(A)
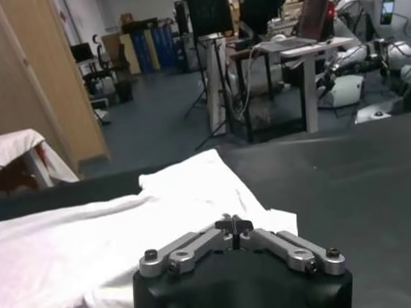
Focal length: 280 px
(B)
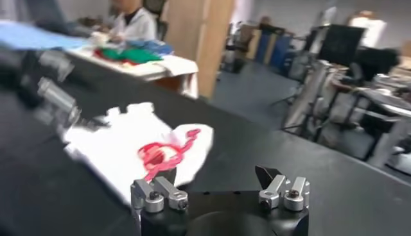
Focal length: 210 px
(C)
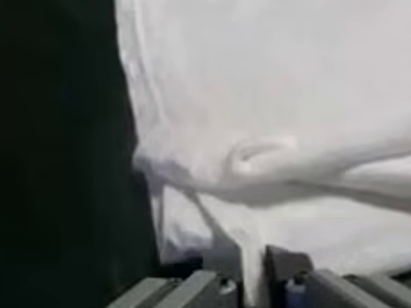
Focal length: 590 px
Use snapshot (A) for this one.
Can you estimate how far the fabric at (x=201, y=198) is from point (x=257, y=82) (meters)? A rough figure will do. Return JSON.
{"estimate_m": 3.6}
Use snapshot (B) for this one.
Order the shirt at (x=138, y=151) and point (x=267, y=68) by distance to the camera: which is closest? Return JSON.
{"estimate": "shirt at (x=138, y=151)"}
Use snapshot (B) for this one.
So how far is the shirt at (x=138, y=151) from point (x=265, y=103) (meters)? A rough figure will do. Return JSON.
{"estimate_m": 3.6}
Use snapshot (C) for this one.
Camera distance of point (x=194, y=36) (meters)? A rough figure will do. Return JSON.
{"estimate_m": 0.4}
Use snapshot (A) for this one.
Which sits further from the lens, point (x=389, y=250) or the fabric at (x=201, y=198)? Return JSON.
{"estimate": "fabric at (x=201, y=198)"}
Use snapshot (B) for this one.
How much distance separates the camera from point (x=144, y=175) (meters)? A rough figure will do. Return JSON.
{"estimate_m": 0.4}
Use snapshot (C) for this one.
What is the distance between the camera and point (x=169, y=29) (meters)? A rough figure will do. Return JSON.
{"estimate_m": 0.4}
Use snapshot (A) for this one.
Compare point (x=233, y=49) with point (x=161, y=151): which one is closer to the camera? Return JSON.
{"estimate": "point (x=233, y=49)"}
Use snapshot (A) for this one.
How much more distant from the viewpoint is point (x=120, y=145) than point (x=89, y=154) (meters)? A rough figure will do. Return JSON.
{"estimate_m": 0.5}
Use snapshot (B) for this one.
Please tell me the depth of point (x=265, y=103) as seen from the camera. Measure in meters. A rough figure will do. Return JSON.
{"estimate_m": 3.8}
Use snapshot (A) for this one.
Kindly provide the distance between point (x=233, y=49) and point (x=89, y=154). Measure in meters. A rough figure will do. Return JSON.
{"estimate_m": 1.6}
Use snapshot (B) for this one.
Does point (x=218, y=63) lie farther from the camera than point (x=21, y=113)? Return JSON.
{"estimate": true}
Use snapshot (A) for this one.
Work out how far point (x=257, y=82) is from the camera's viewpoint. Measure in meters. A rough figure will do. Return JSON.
{"estimate_m": 3.8}
